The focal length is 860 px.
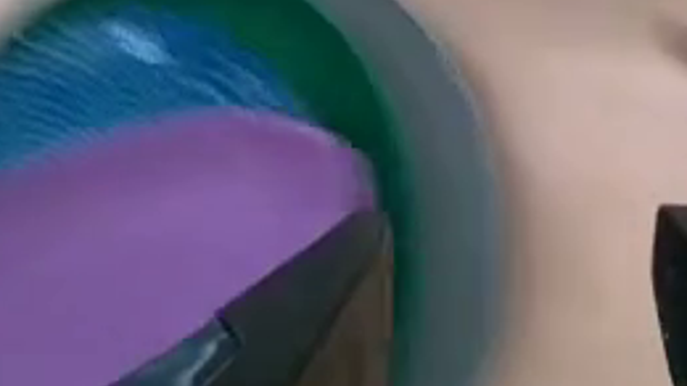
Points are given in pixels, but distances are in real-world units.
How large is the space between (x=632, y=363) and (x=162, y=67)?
8.22 inches

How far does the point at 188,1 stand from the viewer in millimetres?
343

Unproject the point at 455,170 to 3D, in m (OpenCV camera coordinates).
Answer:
(0.041, -0.008, 0.313)

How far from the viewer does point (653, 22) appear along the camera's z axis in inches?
11.78

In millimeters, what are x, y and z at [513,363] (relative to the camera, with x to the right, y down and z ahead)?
(60, 59, 304)

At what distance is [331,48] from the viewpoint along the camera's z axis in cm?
30.9

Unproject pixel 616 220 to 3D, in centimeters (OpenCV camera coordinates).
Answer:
(9.6, 1.0, 29.5)

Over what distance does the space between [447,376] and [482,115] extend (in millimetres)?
96

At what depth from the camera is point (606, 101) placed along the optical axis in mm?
303

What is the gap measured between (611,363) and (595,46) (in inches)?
4.45

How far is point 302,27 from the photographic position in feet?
1.035

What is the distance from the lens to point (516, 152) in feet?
1.034

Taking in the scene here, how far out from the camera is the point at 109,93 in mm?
362

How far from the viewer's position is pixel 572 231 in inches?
11.87

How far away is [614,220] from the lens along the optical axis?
0.969 ft
